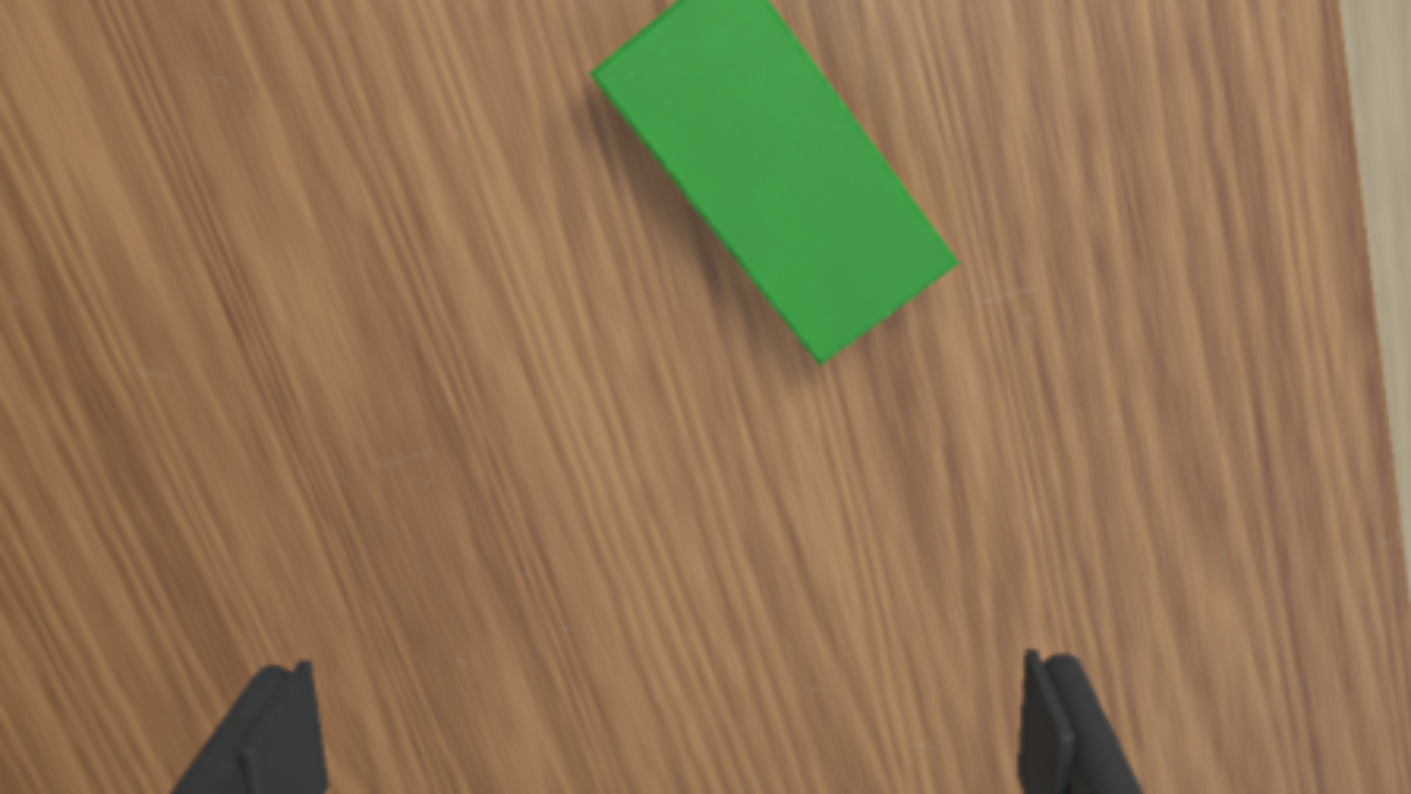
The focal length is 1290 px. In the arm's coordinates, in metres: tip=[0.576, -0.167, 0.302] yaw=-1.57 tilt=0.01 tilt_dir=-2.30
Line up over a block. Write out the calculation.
Block: pixel (773, 162)
Where the gripper would land: (709, 280)
Gap right in the image ≈ 0.016 m
Gap up in the image ≈ 0.036 m
Image right, in the arm's axes = (cos(yaw), sin(yaw)) = (cos(-1.57), sin(-1.57)) = (0.001, -1.000)
Image up, in the arm's axes = (-sin(yaw), cos(yaw)) = (1.000, 0.001)
Move = gap right · image right + gap up · image up = 0.016 · (0.001, -1.000) + 0.036 · (1.000, 0.001) = (0.036, -0.016) m
New position = tip + move = (0.576, -0.167) + (0.036, -0.016) = (0.612, -0.183) m
Distance to move = √(0.036² + (-0.016)²) = 0.039 m
Lined up already (within 0.02 m)? 0.039 ≥ 0.02, so no
